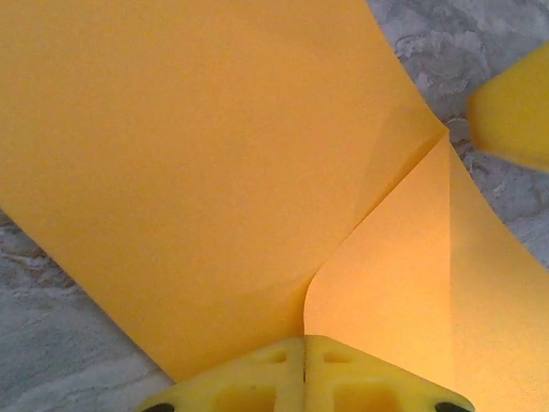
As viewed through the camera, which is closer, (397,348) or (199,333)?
(199,333)

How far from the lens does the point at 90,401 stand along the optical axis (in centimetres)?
7.7

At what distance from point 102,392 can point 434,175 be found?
0.317ft

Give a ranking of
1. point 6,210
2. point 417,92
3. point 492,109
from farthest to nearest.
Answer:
point 417,92, point 492,109, point 6,210

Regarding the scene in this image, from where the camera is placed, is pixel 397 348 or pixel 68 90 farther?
pixel 397 348

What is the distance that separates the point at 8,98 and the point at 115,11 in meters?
0.026

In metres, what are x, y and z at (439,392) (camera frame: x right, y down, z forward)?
(0.026, 0.029, 0.065)

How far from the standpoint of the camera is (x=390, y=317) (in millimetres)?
108

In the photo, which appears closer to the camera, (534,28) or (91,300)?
(91,300)

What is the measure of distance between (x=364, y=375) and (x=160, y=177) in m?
0.053

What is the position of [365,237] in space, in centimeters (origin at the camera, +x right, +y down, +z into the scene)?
(2.3, 0.8, 10.6)

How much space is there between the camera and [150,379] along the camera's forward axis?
0.268 ft

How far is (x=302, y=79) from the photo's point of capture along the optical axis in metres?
0.102

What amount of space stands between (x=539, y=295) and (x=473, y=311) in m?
0.034

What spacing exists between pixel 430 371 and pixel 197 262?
0.073m

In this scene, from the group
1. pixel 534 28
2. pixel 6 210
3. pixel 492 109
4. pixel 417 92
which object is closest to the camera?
pixel 6 210

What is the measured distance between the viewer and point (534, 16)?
0.494 feet

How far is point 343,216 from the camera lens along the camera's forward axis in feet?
0.341

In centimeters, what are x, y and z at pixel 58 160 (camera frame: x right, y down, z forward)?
(-3.9, -0.8, 7.6)

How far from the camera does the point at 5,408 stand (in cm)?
7.1

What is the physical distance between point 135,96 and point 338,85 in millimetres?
50

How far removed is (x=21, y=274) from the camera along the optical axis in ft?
0.242

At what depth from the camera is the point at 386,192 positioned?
0.362 ft
